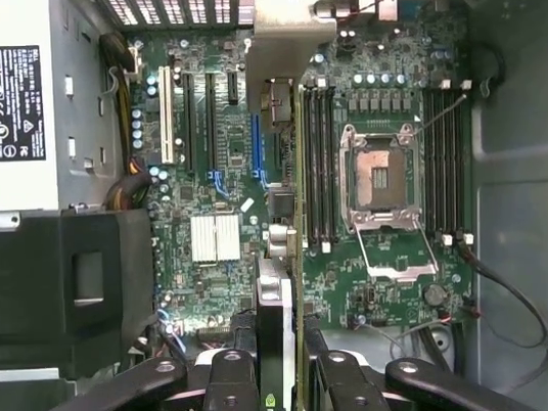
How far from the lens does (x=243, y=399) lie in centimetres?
8.4

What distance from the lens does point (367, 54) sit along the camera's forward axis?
1.260 feet

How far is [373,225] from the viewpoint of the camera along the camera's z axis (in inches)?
14.82

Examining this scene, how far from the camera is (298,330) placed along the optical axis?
0.131 metres

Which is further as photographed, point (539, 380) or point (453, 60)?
point (453, 60)

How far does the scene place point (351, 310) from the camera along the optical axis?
0.390 m

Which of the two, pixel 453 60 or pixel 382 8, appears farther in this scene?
pixel 453 60

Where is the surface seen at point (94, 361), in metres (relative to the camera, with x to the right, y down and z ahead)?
(-0.112, 0.098, 0.245)

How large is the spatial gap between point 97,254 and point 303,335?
0.539ft

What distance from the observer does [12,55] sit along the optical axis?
0.216 meters

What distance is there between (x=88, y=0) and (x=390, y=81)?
267 mm

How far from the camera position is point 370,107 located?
379 mm

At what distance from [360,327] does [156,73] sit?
1.015ft

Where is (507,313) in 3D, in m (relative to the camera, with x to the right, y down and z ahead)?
(0.202, 0.094, 0.356)

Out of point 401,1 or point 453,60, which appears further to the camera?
point 453,60

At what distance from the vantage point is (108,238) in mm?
249

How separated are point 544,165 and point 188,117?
291 millimetres

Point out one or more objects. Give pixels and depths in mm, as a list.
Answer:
- motherboard [224, 191]: 373 mm
- gpu [275, 329]: 129 mm
- memory sticks [316, 161]: 379 mm
